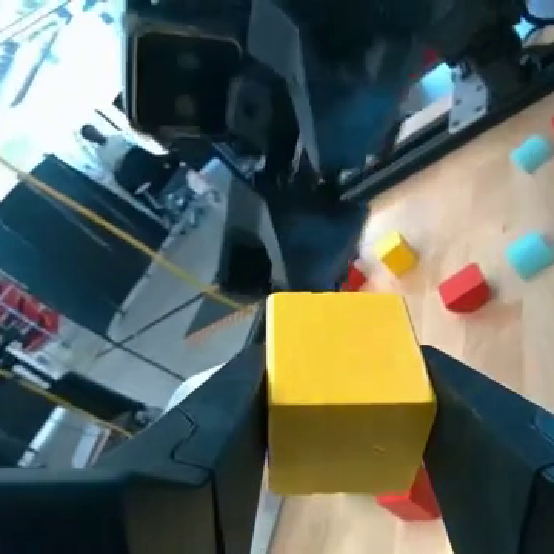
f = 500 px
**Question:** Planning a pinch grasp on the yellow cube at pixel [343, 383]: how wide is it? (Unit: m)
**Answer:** 0.03 m

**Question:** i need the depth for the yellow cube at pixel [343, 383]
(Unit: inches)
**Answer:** 3 in

